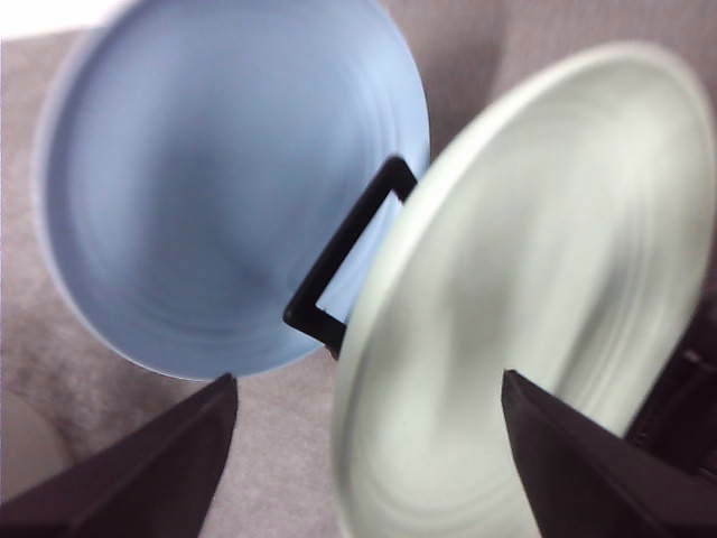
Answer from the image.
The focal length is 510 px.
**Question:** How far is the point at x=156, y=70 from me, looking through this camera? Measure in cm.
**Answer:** It's about 20.3 centimeters away.

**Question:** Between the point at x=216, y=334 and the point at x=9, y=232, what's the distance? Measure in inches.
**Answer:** Looks like 13.6 inches.

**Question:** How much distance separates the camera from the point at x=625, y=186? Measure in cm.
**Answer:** I'd say 20.4 centimeters.

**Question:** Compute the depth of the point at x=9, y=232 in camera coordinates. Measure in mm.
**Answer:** 478 millimeters from the camera.

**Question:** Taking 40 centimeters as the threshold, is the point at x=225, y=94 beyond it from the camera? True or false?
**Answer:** False

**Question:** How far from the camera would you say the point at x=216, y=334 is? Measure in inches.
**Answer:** Maybe 10.3 inches.

